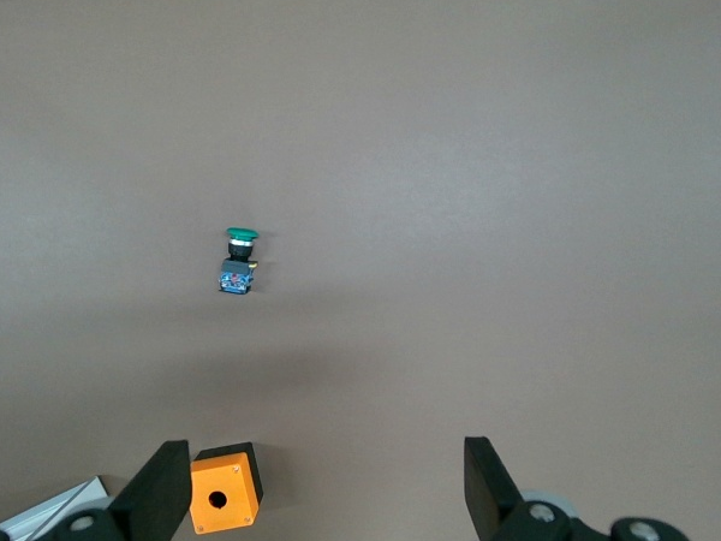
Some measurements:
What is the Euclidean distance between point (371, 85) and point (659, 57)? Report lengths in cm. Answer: 35.4 cm
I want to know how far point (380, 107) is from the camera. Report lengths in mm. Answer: 576 mm
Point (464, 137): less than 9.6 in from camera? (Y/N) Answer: N
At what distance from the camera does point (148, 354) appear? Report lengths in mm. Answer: 600 mm
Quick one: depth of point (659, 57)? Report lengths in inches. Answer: 22.4 in
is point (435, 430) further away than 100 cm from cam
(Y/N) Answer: N
